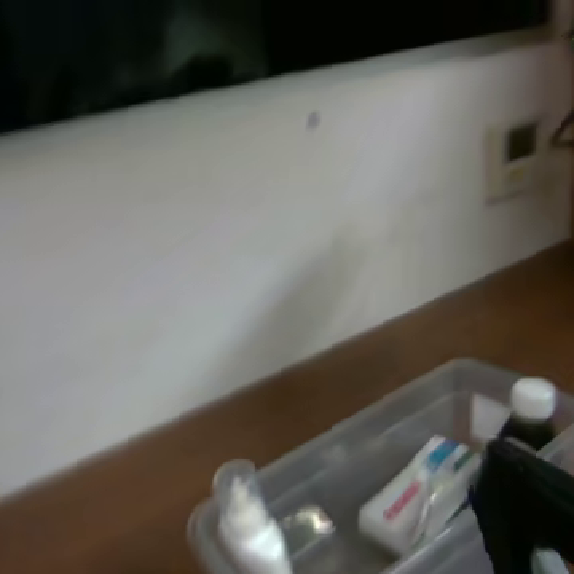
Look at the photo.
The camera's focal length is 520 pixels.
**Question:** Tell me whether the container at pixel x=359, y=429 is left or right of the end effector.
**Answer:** Right

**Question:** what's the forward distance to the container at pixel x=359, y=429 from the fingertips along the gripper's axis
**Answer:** 28.5 centimetres

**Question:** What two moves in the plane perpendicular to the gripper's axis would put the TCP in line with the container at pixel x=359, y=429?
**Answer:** Right by 11.4 centimetres / down by 24.1 centimetres

